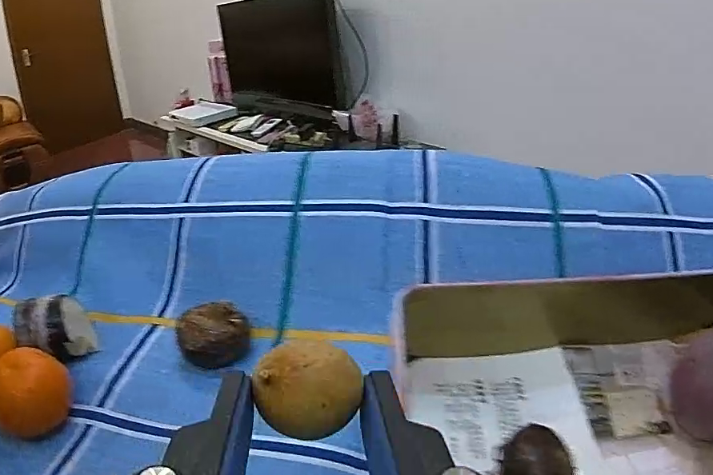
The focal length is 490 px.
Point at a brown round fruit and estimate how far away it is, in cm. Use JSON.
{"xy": [307, 389], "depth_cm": 11.0}
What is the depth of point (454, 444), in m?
0.186
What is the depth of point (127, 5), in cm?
343.4
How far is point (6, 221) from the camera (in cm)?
37.6
